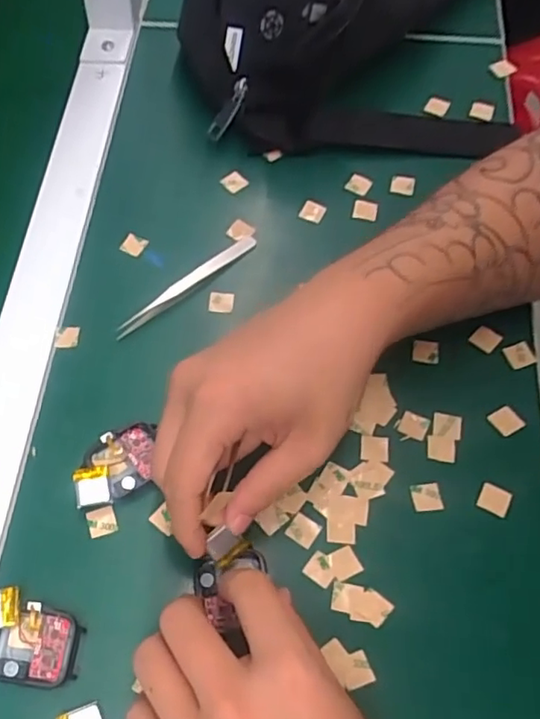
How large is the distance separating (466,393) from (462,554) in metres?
0.10

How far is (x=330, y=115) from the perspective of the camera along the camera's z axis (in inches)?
18.71

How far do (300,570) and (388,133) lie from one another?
1.093 feet

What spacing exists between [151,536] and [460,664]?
0.17m

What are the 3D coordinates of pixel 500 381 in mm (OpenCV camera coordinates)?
(136, 19, 385)

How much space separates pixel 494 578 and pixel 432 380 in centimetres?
12.2

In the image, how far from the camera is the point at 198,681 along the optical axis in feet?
0.69

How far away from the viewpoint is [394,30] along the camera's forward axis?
0.51 meters

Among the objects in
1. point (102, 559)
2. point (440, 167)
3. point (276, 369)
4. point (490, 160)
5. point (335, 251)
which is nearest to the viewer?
point (276, 369)

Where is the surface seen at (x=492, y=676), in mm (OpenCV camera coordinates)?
(109, 160, 290)

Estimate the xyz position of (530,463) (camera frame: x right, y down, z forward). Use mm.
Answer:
(144, 64, 354)

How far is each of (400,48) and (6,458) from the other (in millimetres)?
477

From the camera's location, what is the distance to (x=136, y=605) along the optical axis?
0.29 metres

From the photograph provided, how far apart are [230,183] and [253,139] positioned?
3.8cm

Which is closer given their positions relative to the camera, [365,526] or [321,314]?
[321,314]

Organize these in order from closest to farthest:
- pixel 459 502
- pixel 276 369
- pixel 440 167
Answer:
pixel 276 369 < pixel 459 502 < pixel 440 167

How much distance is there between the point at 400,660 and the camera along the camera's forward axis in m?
0.29

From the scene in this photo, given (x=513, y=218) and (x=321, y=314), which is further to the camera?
(x=513, y=218)

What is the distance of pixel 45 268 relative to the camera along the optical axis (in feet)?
1.69

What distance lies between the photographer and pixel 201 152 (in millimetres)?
471

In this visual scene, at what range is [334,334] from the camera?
0.28 m

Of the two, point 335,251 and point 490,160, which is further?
point 335,251

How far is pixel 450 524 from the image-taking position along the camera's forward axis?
12.95 inches
